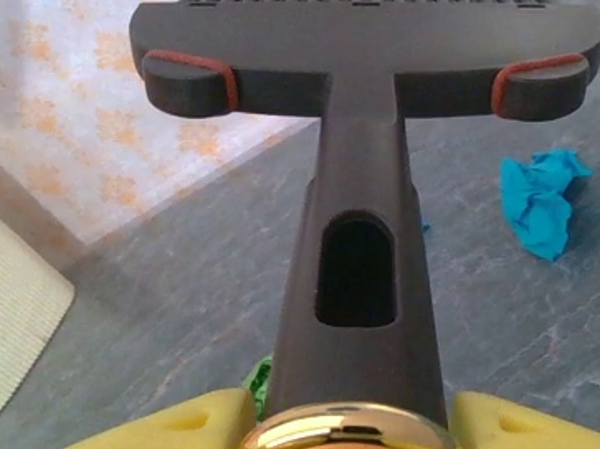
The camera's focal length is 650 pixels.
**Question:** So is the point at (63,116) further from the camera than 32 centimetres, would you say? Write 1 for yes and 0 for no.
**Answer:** 1

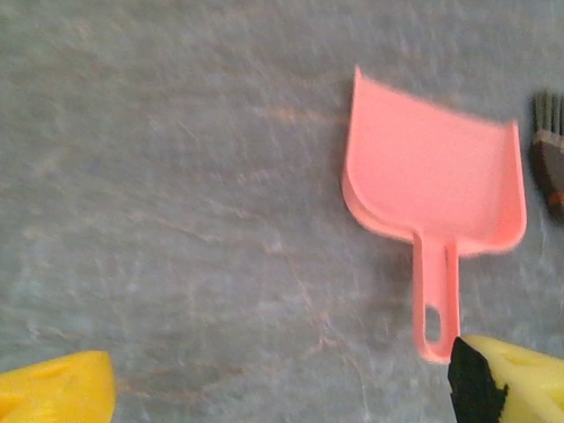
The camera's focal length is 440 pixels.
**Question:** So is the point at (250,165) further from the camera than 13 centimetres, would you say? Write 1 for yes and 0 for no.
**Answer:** 1

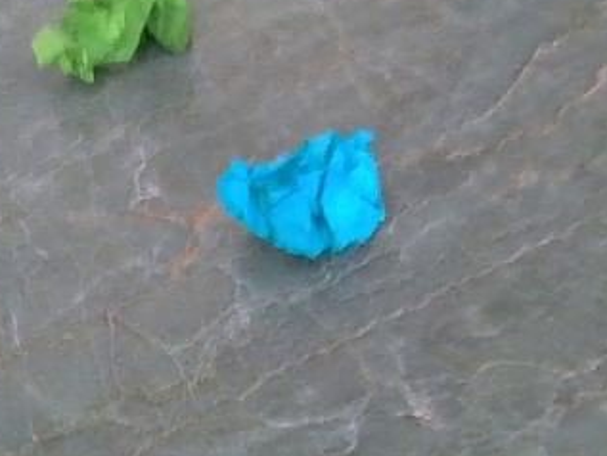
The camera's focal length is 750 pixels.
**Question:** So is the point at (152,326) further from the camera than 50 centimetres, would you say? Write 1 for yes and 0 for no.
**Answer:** 0

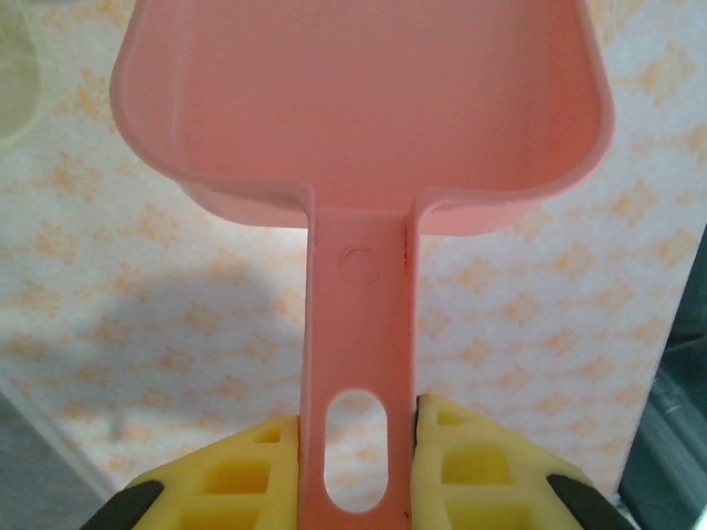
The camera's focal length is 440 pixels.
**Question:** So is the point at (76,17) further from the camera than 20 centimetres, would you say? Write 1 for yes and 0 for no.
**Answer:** 1

